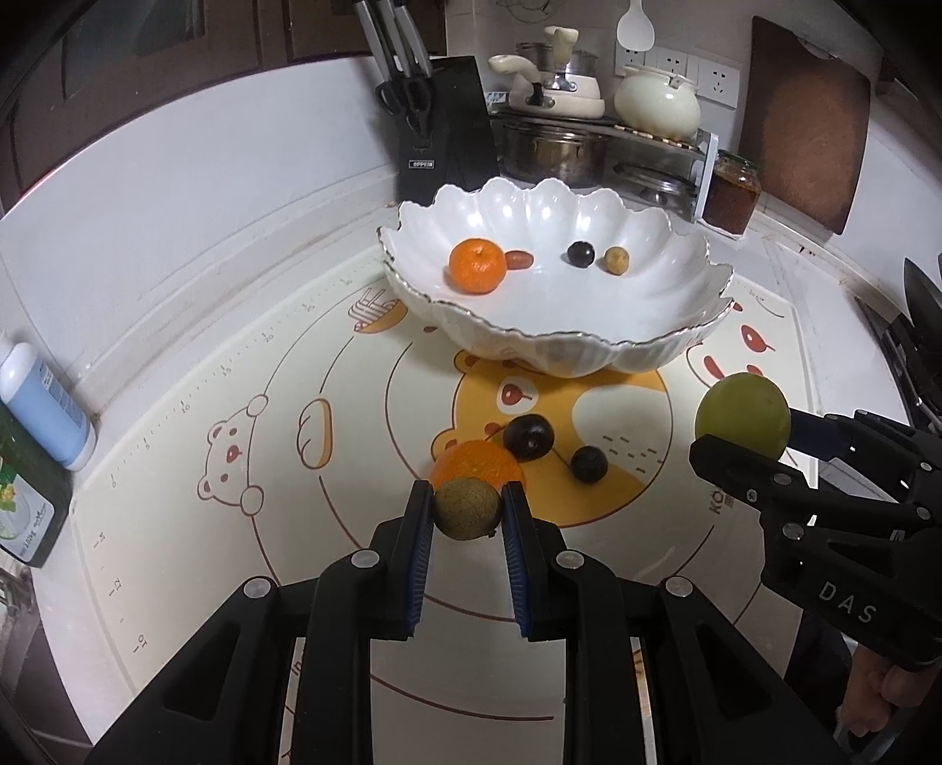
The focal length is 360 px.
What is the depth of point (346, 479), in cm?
19.7
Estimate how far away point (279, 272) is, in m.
0.37
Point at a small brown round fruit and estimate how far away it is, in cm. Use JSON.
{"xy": [465, 511], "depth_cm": 10.7}
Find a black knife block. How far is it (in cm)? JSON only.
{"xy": [459, 155], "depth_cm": 41.6}
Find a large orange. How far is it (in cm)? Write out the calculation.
Position in the image: (486, 461)
Endpoints: (434, 464), (520, 466)
Apparent size = sqrt((520 - 434)^2 + (466 - 464)^2) = 86 px
Real size: about 4.0 cm
Distance from the camera = focal length * real size / apparent size = 360 * 4.0 / 86 = 16.7 cm
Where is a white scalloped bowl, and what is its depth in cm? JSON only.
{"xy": [560, 317], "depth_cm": 27.6}
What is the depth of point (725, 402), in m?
0.12
